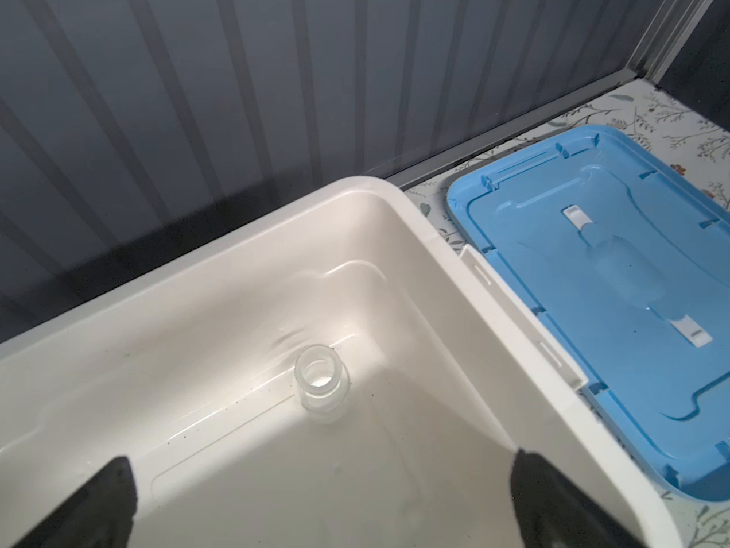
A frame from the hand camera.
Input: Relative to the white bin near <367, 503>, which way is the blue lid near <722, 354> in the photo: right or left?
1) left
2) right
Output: 2)
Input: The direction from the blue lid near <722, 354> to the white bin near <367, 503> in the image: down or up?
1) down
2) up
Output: 1)
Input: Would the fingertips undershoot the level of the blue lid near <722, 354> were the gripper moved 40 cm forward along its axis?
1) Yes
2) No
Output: 2)
